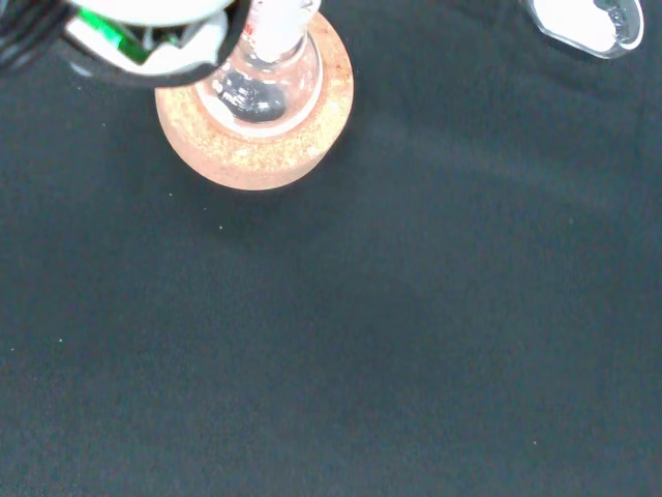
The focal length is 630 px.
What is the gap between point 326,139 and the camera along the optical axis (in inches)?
10.09

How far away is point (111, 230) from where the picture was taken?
25.6 centimetres

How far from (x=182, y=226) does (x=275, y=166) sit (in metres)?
0.048

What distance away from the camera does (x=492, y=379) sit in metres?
0.286

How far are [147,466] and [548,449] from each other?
0.174 meters

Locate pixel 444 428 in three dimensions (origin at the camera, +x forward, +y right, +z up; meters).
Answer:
(0.277, 0.048, -0.078)

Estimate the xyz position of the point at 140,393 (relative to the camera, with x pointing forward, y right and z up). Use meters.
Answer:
(0.249, -0.076, -0.057)

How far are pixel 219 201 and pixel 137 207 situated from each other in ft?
0.110

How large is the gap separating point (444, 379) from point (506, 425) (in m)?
0.035

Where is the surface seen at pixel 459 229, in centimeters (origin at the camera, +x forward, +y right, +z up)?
(29.4, 5.9, 0.9)

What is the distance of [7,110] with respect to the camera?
25.4 cm

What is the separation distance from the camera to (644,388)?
304 mm

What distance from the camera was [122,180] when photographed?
0.855ft

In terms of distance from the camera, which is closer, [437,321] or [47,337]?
[47,337]

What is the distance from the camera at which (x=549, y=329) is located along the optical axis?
11.70 inches

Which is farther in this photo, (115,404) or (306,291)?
(306,291)

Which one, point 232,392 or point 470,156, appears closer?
point 232,392

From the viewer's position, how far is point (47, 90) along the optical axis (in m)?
0.259

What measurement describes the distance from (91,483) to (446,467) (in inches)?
5.66

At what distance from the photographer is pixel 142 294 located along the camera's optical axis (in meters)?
0.255

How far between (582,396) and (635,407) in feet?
0.093
